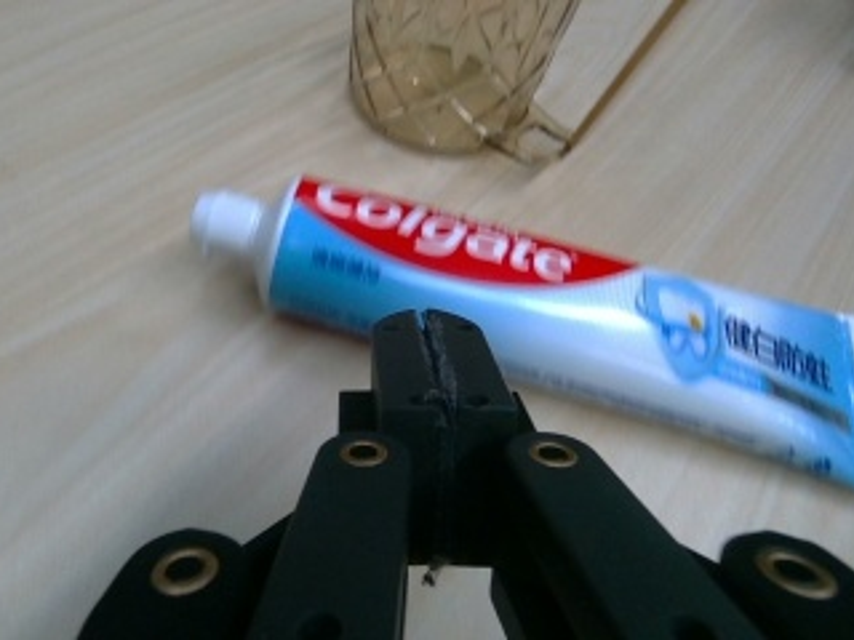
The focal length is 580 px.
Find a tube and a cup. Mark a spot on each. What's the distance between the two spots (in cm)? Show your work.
Tube: at (553, 300), depth: about 15.5 cm
Cup: at (452, 65), depth: about 18.9 cm
Offset across the image: about 8.1 cm
Depth offset = 18.9 - 15.5 = 3.4 cm
Straight-line distance = sqrt(offset across the image^2 + depth offset^2) = sqrt(8.1^2 + 3.4^2) = 8.8 cm
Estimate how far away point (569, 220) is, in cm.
21.1
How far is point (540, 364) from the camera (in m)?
0.16
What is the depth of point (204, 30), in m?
0.24
